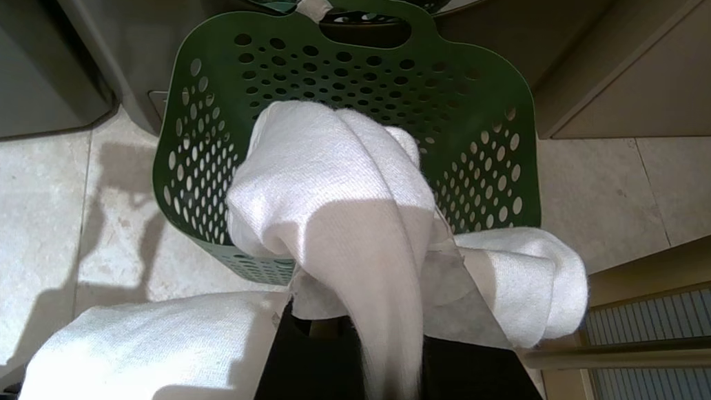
[request] Which of the surface at (609, 164) and the surface at (630, 306) is the camera farther from? Return JSON.
[reply] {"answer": "surface at (609, 164)"}
[request] How far off is the surface at (627, 20) from whoever took this picture, in metres? Return JSON.
[reply] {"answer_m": 0.611}
[request] What's the range from the camera to the surface at (590, 95), in metres? Return JSON.
[reply] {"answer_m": 0.719}
[request] Please compute the straight-line distance between the surface at (680, 222) and the surface at (609, 164). I need it in metres. Return JSON.
[reply] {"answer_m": 0.162}
[request] Would you say the surface at (612, 386) sits under 1 m away from the camera? Return JSON.
[reply] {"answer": true}
